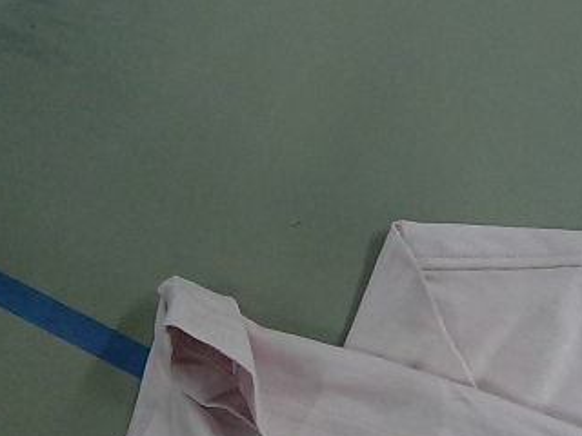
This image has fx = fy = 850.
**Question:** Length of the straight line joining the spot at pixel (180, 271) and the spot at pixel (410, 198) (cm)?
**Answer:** about 8.4 centimetres

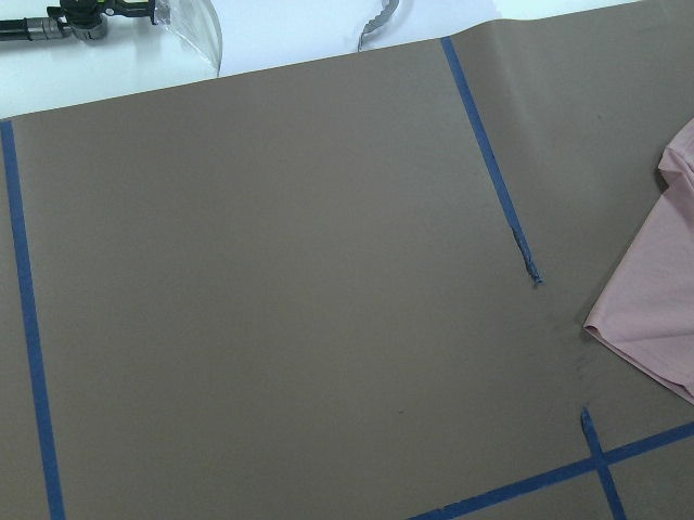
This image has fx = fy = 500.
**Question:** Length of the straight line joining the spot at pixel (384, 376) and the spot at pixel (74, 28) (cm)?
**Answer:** about 48.2 centimetres

